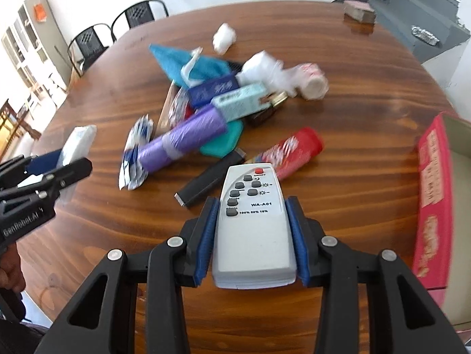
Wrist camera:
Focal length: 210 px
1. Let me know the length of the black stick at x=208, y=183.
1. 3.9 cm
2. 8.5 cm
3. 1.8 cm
2.
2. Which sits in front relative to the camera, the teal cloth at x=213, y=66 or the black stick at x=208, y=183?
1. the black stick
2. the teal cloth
1.
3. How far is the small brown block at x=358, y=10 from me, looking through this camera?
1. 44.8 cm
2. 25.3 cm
1.
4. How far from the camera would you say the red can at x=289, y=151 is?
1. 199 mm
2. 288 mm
1.
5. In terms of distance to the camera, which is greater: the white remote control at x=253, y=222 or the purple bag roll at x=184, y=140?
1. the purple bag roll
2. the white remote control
1.
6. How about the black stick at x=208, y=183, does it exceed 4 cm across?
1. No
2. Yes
1.
